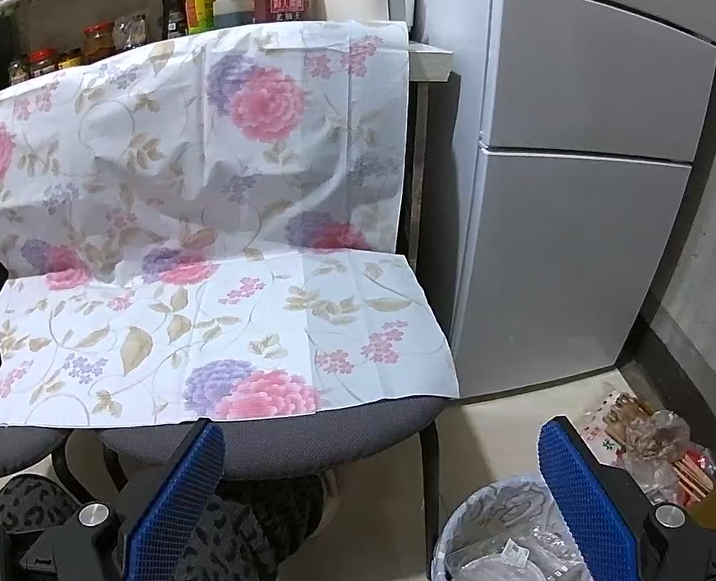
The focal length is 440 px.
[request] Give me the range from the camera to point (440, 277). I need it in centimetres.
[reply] 88.5 cm.
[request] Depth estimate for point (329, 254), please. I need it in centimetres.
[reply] 67.6 cm.
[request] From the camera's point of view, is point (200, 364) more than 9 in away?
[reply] Yes.
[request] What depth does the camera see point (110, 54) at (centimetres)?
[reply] 80.8 cm.
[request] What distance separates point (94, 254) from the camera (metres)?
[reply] 0.635 m.
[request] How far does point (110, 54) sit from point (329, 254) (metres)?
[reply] 0.760 m.
